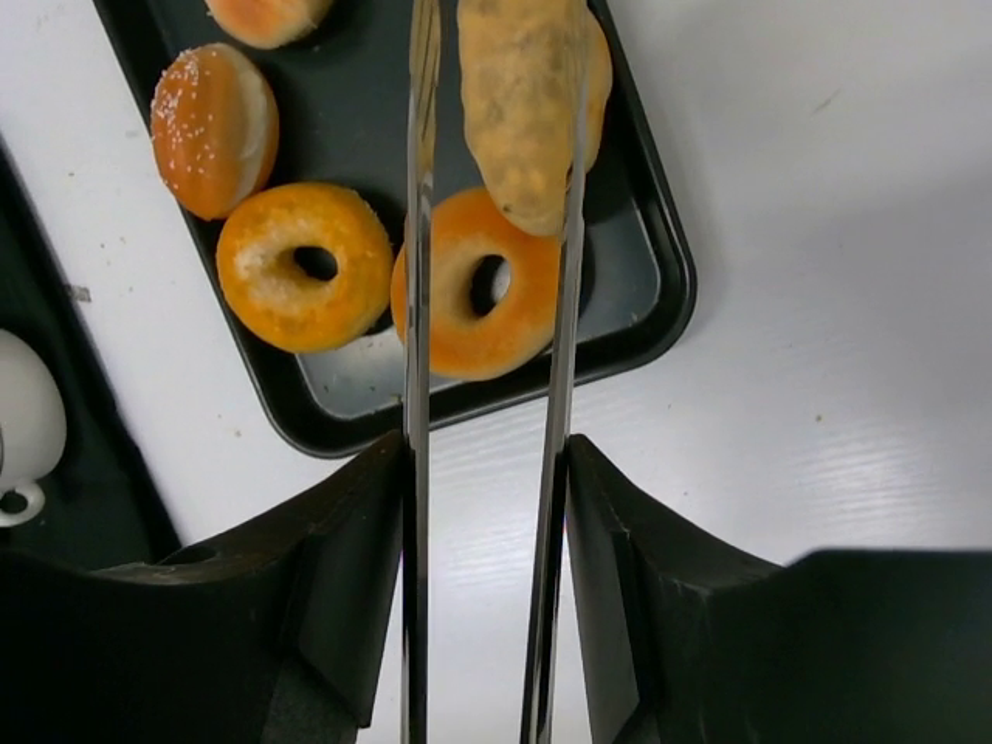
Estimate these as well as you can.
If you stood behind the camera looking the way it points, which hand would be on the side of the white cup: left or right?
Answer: left
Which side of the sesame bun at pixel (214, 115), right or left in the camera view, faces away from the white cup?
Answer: right
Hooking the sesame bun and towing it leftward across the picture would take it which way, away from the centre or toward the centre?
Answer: away from the centre
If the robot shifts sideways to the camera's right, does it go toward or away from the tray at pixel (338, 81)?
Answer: away from
